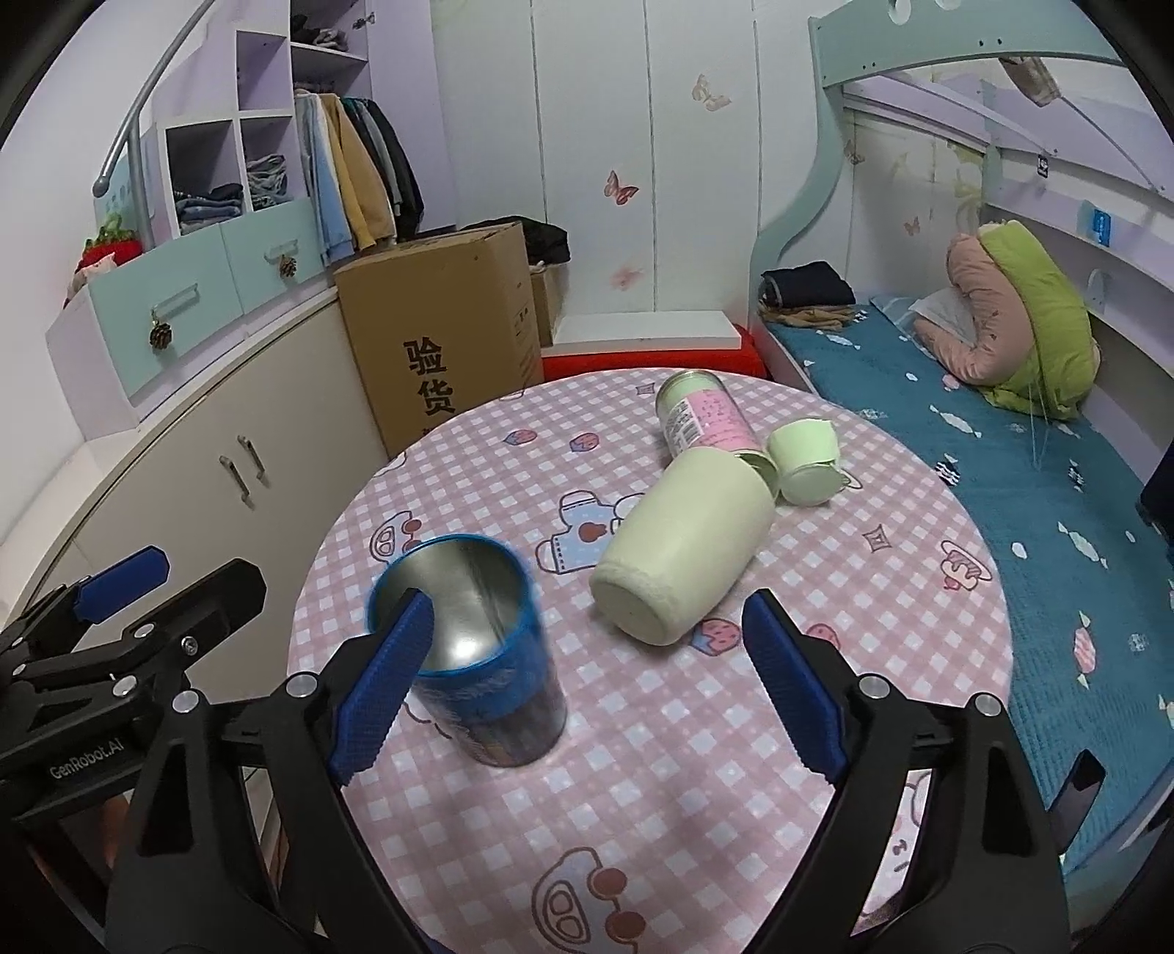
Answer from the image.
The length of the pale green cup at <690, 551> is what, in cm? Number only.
12.3

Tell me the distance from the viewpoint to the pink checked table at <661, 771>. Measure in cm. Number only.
19.4

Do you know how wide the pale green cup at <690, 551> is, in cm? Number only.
7.3

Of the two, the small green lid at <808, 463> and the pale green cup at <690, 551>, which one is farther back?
small green lid

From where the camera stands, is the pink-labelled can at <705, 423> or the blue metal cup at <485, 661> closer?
blue metal cup

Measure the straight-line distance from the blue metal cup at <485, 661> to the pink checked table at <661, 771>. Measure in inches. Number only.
5.0

